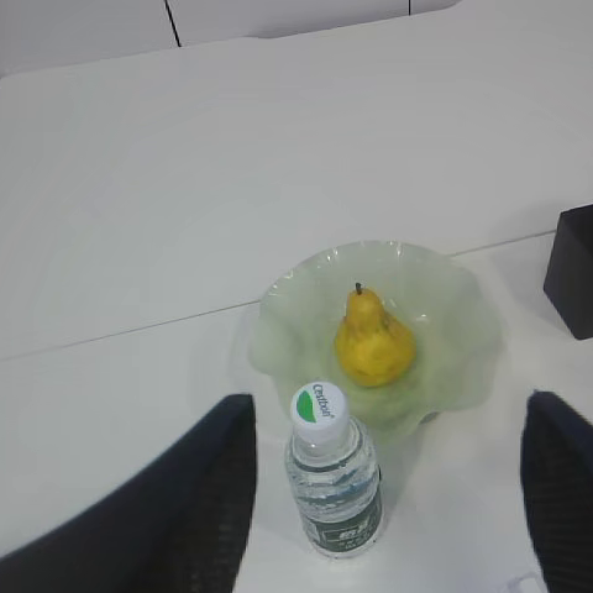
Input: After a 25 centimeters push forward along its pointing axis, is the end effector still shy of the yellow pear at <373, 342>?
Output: yes
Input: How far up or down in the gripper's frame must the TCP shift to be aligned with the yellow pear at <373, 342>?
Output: 16.4 centimeters down
